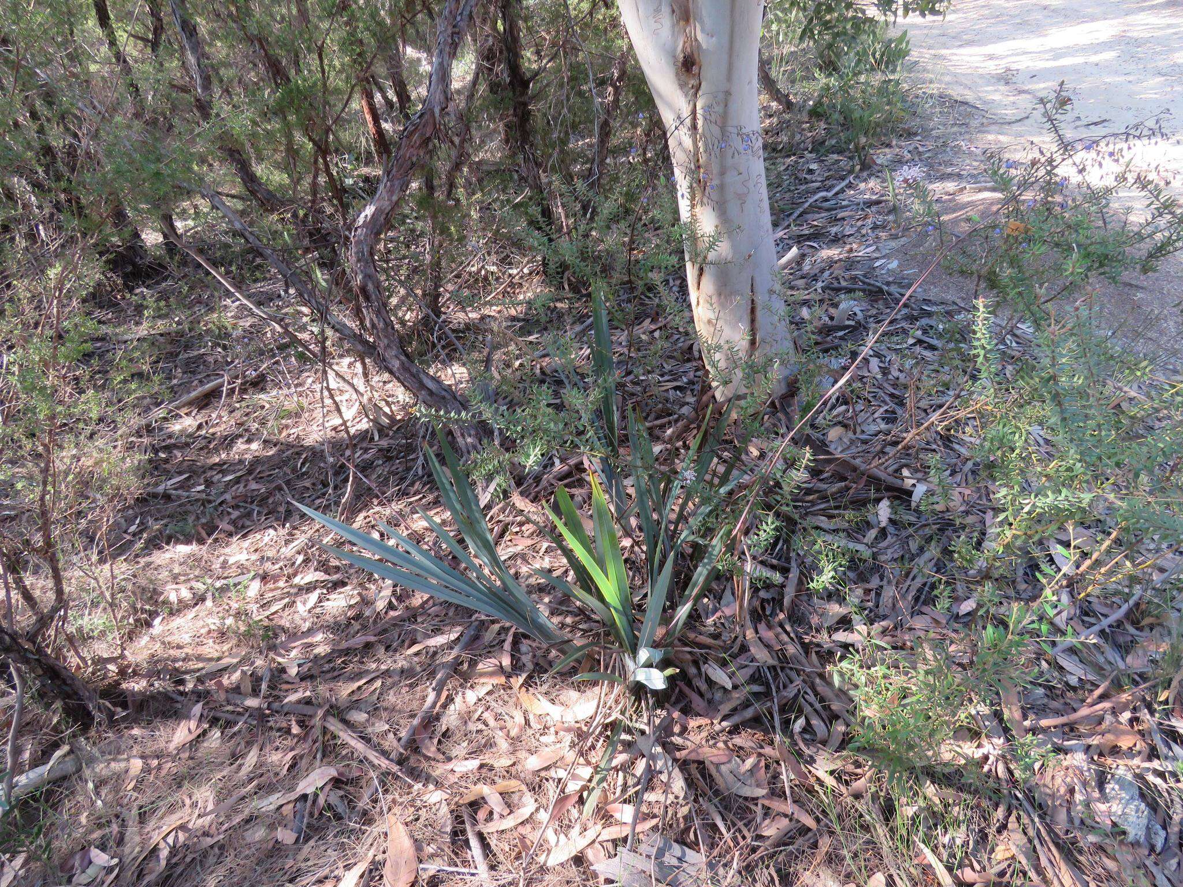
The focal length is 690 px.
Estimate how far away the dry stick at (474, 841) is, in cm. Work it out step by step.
Endpoints: (465, 805), (487, 886)
Actual span ≈ 23.4 cm
Span in pixels = √((487 − 465)² + (886 − 805)²) = 84 px
Distance from the camera = focal length × actual span / span in pixels = 690 × 23.4 / 84 = 192.2 cm
